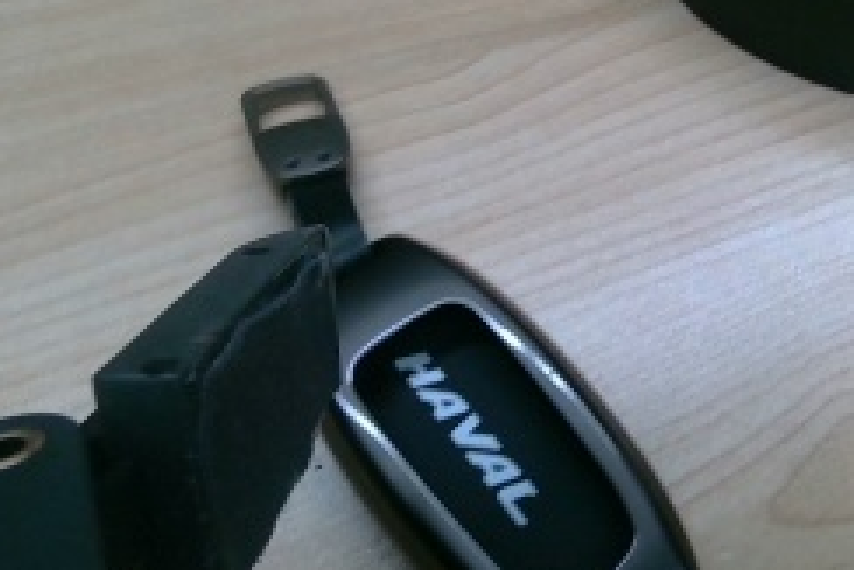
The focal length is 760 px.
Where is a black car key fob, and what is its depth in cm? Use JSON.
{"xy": [495, 463], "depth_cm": 12.3}
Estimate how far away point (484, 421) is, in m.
0.127
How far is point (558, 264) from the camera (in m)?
0.163
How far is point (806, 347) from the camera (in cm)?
15.2
